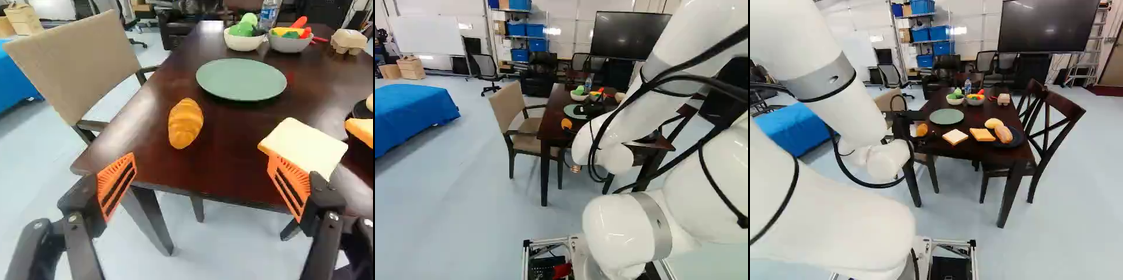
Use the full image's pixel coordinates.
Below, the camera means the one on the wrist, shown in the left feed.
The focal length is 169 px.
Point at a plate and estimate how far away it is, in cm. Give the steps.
Location: (242, 79)
Opposite edges: (196, 80), (286, 80)
Size in pixels = 286 - 196 = 90 px
Actual size ≈ 25.1 cm
Depth = focal length × actual size / size in pixels = 169 × 25.1 / 90 = 47.1 cm
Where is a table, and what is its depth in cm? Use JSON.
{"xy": [230, 138], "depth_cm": 32.4}
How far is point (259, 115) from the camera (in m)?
0.38
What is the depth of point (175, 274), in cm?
71.8
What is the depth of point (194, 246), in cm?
79.3
